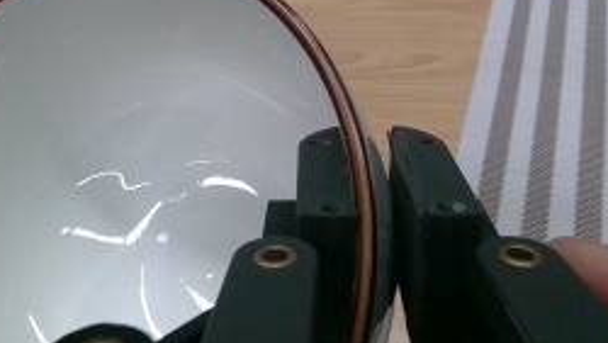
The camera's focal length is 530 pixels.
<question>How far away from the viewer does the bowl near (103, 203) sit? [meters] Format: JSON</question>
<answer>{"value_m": 0.186}</answer>
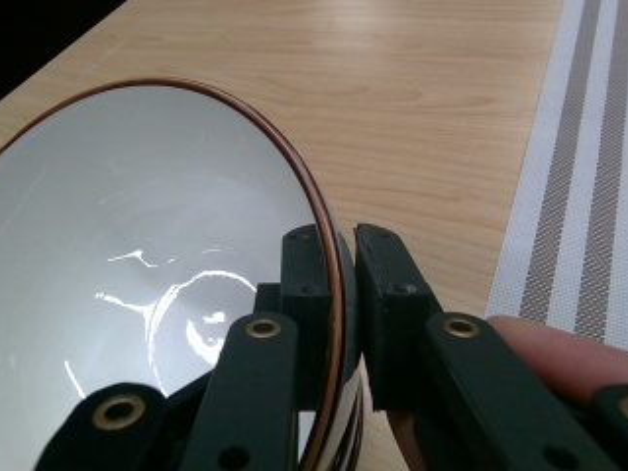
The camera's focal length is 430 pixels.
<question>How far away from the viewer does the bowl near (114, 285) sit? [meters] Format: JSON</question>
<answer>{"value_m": 0.183}</answer>
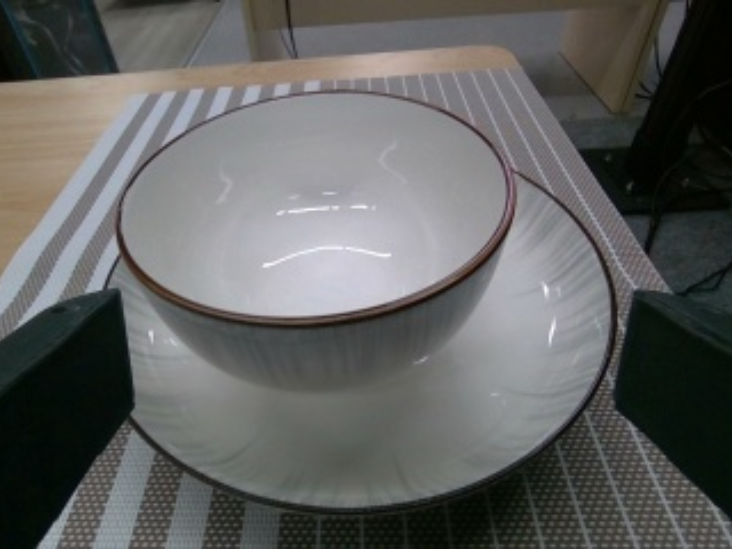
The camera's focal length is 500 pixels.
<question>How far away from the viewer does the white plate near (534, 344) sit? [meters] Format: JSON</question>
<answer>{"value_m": 0.180}</answer>
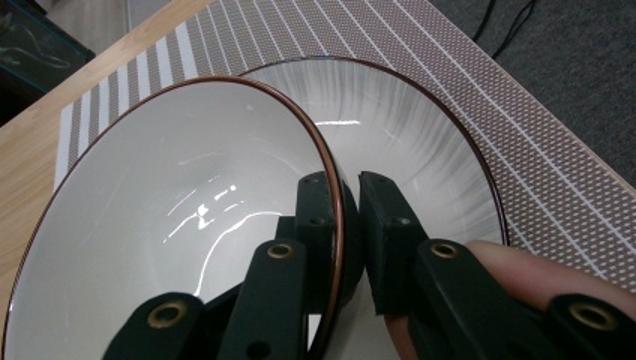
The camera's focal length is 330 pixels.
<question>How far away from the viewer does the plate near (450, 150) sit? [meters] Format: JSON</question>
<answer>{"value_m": 0.118}</answer>
